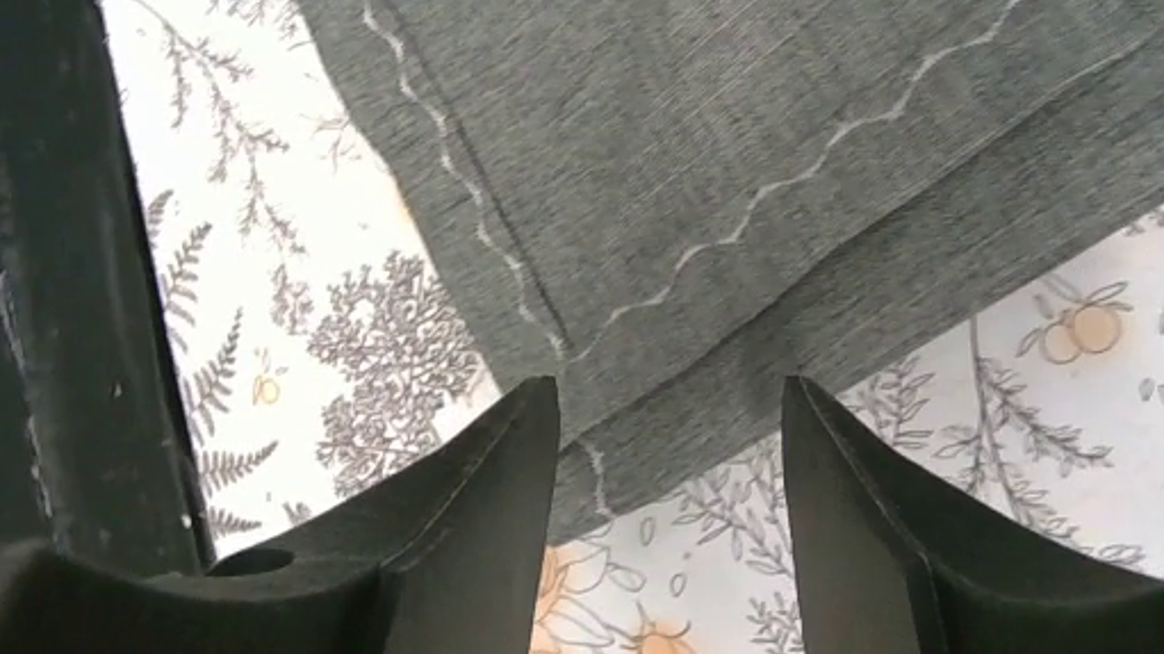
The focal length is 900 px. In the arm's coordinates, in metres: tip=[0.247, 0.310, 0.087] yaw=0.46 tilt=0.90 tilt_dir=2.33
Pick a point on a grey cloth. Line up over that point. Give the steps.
Grey cloth: pixel (702, 67)
Going straight down, the gripper lands at: (771, 358)
Gap right in the image ≈ -0.016 m
Gap up in the image ≈ 0.068 m
Image right, in the arm's axes = (cos(yaw), sin(yaw)) = (cos(0.46), sin(0.46)) = (0.896, 0.444)
Image up, in the arm's axes = (-sin(yaw), cos(yaw)) = (-0.444, 0.896)
Move = gap right * image right + gap up * image up = -0.016 * (0.896, 0.444) + 0.068 * (-0.444, 0.896) = (-0.045, 0.054) m
New position = tip + move = (0.247, 0.310) + (-0.045, 0.054) = (0.202, 0.364) m
Distance to move = sqrt((-0.045)^2 + 0.054^2) = 0.070 m
Lined up to begin with (within 0.02 m)? 0.070 >= 0.02, so no
